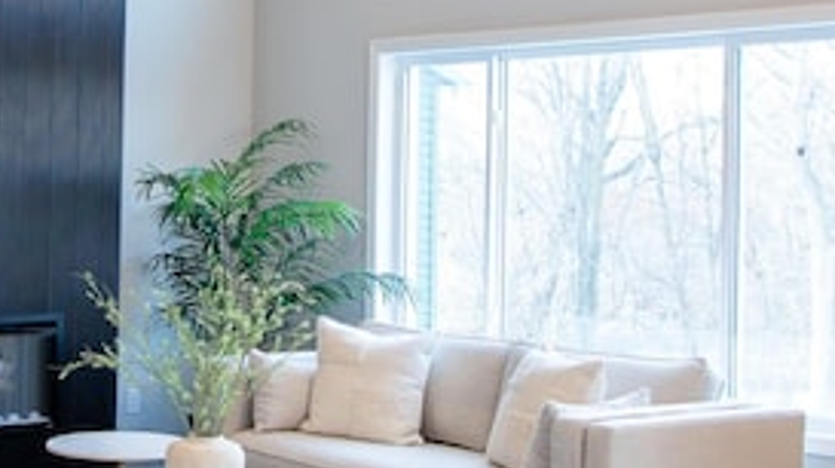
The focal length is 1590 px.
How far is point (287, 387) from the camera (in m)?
6.344
